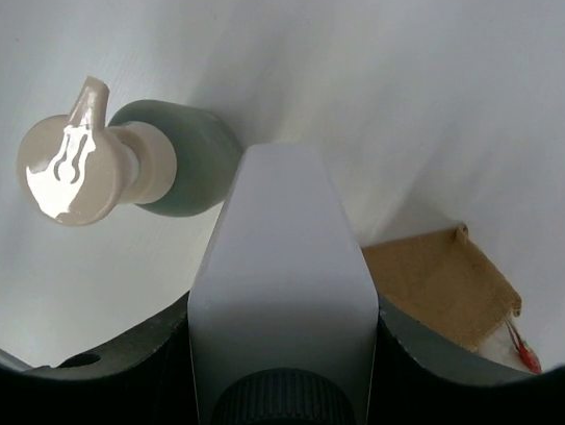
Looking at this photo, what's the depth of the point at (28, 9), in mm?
It's 370 mm away.

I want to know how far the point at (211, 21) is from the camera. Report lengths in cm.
Around 35.3 cm.

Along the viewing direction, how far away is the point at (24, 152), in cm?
Close to 17.8 cm.

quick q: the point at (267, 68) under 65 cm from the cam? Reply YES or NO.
YES.

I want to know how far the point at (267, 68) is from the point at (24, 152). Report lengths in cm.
22.5 cm

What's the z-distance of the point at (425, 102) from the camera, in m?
Somewhere near 0.344 m.

